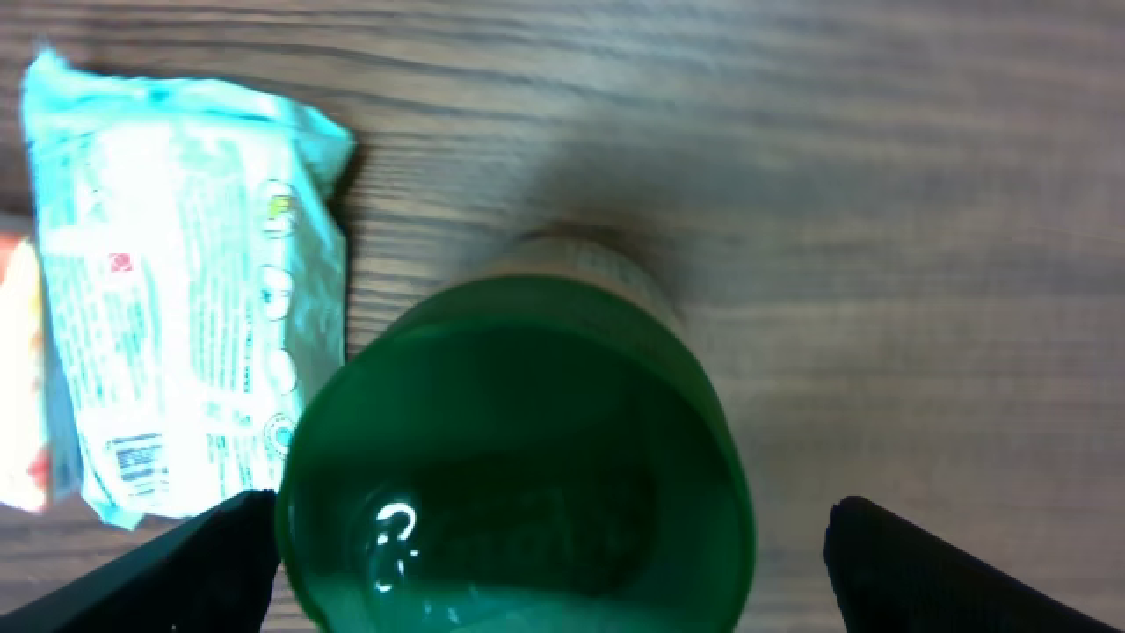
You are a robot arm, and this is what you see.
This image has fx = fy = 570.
Q1. What depth would a depth sensor at the camera report for the barcode? Report lengths in inches. Number only.
A1. 5.9

Q2. Tell me the width of the barcode in the real world. Report lengths in inches. Number only.
A2. 0.5

